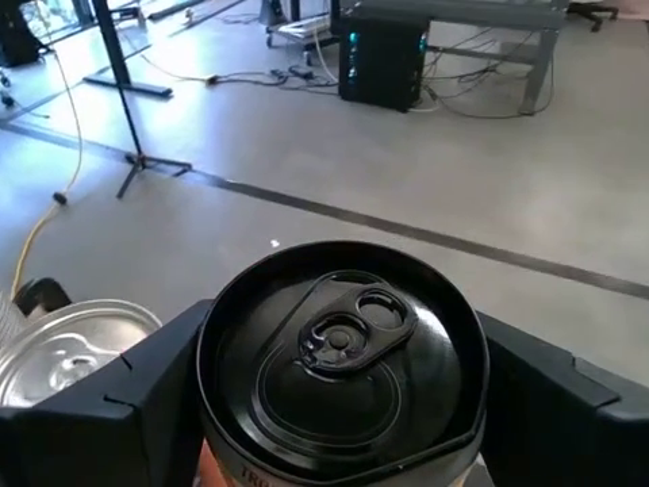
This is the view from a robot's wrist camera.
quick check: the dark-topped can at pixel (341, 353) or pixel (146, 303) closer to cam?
dark-topped can at pixel (341, 353)
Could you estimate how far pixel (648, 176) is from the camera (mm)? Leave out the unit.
2200
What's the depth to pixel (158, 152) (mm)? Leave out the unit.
2326
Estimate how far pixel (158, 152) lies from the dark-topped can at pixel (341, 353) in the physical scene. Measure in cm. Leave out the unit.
247.5
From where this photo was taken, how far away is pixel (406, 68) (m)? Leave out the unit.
2.571
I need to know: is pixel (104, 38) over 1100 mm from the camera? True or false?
True
